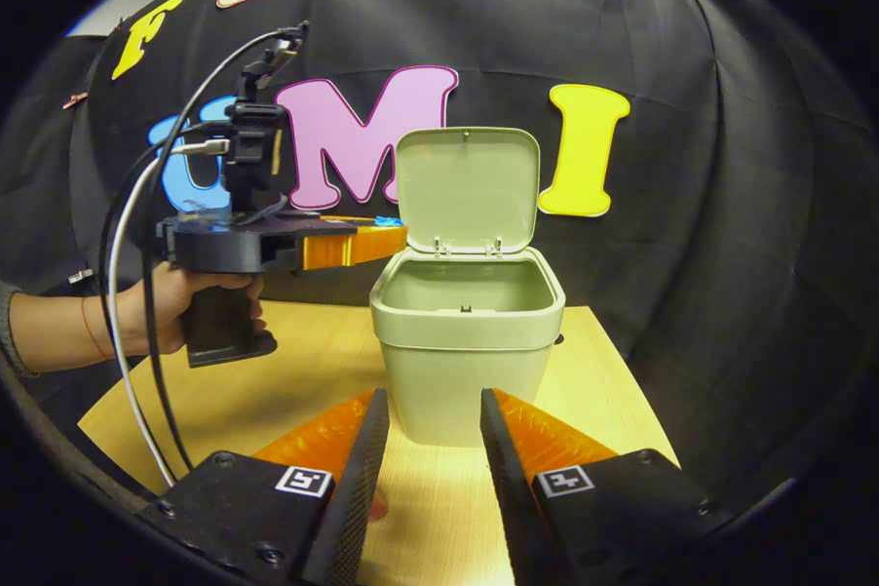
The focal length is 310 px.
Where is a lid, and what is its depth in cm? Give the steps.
Location: (466, 167)
Opposite edges: (398, 190), (537, 190)
Span in pixels = 537 - 398 = 139 px
Real span ~ 18.8 cm
Distance from the camera = focal length * real span / span in pixels = 310 * 18.8 / 139 = 41.9 cm
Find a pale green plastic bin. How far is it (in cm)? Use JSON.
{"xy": [466, 296], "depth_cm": 50.6}
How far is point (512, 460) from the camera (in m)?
0.083
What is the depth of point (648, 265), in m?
0.622
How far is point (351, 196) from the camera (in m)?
0.584
